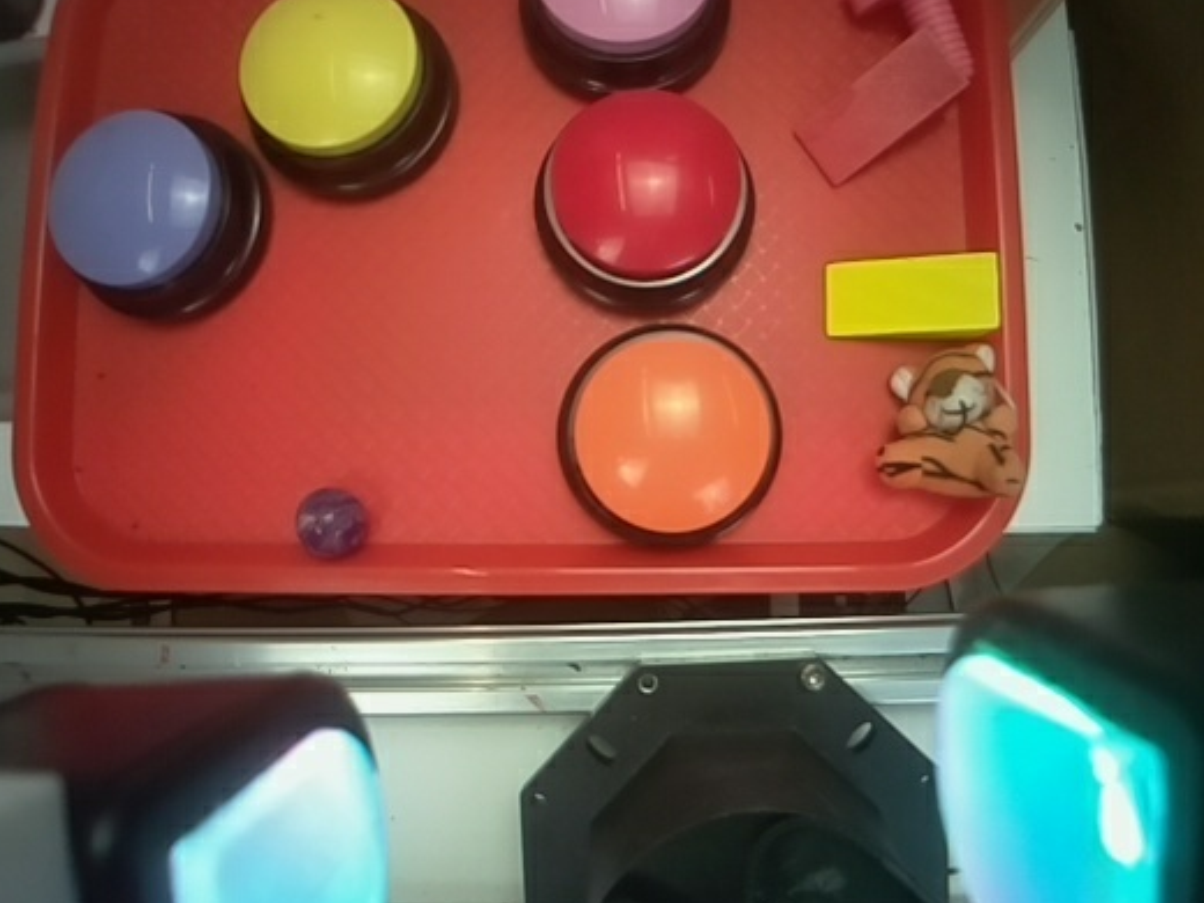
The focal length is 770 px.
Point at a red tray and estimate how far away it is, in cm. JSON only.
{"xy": [427, 369], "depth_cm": 30.4}
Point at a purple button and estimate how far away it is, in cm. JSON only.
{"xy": [137, 202], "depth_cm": 27.4}
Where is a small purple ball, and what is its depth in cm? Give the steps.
Pixel: (334, 522)
Edges: (297, 524), (369, 524)
Size in the image = 369 - 297 = 72 px
Actual size ≈ 2.6 cm
Distance from the camera = focal length * actual size / size in the image = 770 * 2.6 / 72 = 27.8 cm
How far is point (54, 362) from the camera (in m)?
0.293
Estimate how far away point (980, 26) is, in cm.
30.1
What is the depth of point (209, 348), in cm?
30.3
